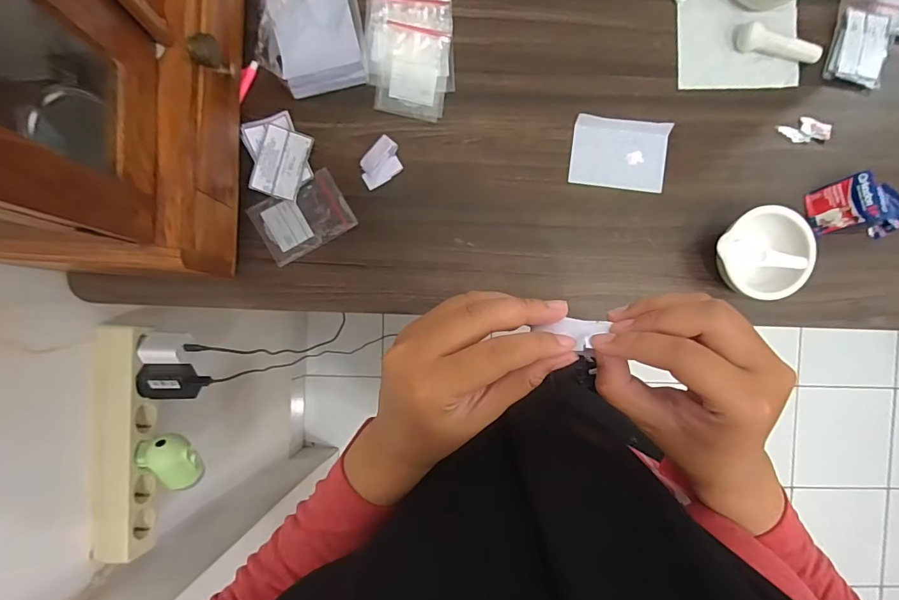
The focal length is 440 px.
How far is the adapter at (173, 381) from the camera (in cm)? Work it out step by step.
Opposite edges: (135, 382), (210, 380)
True size ≈ 9.6 cm
Size in the image = √((210 − 135)² + (382 − 380)²) = 75 px
Depth = focal length × true size / size in the image = 440 × 9.6 / 75 = 56.3 cm
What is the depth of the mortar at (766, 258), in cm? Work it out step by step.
Opposite edges: (716, 253), (817, 253)
True size ≈ 11.4 cm
Size in the image = 817 − 716 = 101 px
Depth = focal length × true size / size in the image = 440 × 11.4 / 101 = 49.7 cm
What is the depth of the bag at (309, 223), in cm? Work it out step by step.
Opposite edges: (262, 239), (342, 194)
True size ≈ 10.4 cm
Size in the image = √((342 − 262)² + (239 − 194)²) = 92 px
Depth = focal length × true size / size in the image = 440 × 10.4 / 92 = 49.7 cm
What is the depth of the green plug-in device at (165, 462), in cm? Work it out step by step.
Opposite edges: (134, 462), (203, 462)
True size ≈ 8.9 cm
Size in the image = 203 − 134 = 69 px
Depth = focal length × true size / size in the image = 440 × 8.9 / 69 = 56.8 cm
